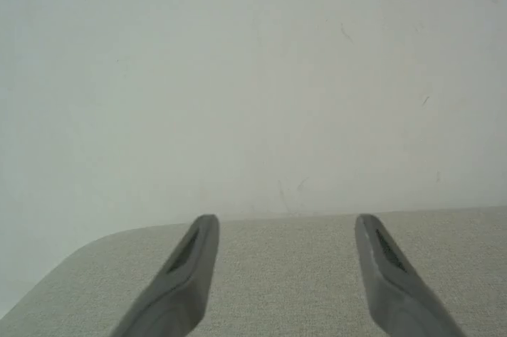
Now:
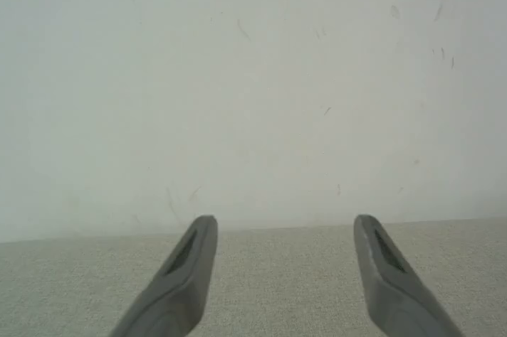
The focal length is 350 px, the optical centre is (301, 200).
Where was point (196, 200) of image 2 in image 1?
[304, 189]
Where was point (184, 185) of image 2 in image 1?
[293, 177]
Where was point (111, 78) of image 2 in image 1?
[235, 87]
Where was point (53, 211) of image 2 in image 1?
[187, 202]
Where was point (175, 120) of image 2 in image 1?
[286, 119]
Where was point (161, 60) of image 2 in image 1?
[276, 68]
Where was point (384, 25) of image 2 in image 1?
[482, 14]
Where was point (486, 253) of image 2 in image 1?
out of view
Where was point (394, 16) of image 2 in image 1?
[491, 4]
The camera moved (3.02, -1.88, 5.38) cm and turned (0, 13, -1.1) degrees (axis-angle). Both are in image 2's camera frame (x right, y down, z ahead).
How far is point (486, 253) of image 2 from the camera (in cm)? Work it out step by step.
Same point in image 1: out of view, so can't triangulate
Depth ~ 38.0 cm
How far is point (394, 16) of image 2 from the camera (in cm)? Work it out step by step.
Same point in image 1: (491, 4)
Lens distortion: too large to triangulate
Depth ~ 45.9 cm
